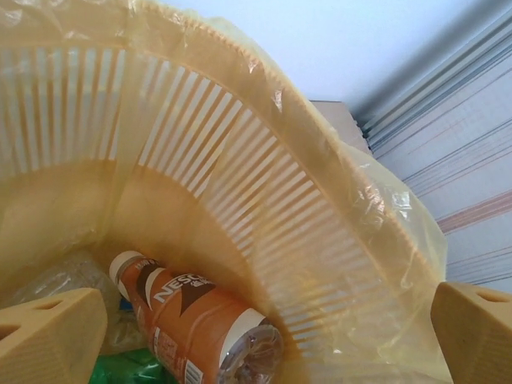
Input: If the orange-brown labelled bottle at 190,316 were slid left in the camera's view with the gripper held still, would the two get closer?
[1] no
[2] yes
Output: 1
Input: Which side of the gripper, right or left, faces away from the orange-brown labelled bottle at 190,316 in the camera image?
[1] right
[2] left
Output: 1
